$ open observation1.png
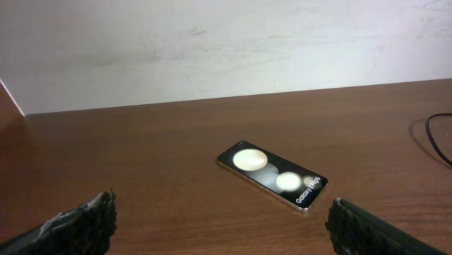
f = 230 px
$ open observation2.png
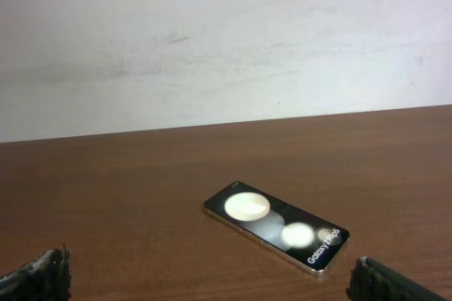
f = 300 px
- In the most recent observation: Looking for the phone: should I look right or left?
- Right.
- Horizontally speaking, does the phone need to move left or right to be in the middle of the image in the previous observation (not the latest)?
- Left.
